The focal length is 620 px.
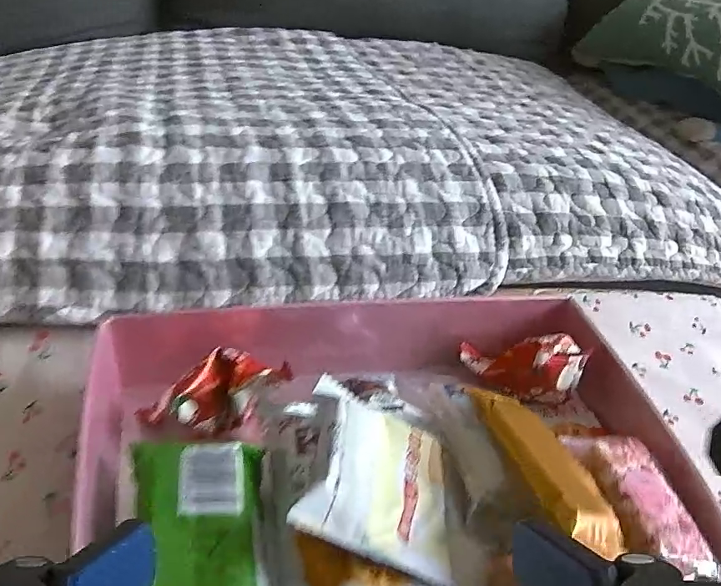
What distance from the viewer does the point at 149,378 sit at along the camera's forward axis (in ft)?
0.976

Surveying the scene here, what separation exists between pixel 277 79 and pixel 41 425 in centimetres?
39.3

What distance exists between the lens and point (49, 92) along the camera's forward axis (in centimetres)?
50.1

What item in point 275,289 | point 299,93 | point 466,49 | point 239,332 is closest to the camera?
point 239,332

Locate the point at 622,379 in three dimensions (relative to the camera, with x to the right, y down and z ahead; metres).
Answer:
(0.131, 0.040, 0.289)

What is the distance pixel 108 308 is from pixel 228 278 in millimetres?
69

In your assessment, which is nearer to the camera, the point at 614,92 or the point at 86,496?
the point at 86,496

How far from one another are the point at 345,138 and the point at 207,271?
143mm

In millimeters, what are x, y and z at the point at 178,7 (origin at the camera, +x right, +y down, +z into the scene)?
(-227, -376, 722)

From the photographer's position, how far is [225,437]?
0.259 m

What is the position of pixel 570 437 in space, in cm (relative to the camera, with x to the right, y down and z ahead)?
(9.7, 6.4, 26.7)

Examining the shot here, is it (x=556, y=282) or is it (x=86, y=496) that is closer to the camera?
(x=86, y=496)

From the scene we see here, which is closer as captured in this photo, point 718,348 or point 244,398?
point 244,398

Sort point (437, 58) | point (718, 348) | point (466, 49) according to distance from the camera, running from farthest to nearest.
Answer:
point (466, 49) → point (437, 58) → point (718, 348)

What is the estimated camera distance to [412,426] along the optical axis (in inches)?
10.49

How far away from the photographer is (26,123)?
0.428 meters

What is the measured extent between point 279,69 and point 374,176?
0.912 ft

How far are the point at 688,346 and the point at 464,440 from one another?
23.1cm

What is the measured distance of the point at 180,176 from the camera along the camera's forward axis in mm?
357

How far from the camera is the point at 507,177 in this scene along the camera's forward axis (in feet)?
1.377

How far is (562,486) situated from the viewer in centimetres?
21.0

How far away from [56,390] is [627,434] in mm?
290

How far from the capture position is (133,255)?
329 mm
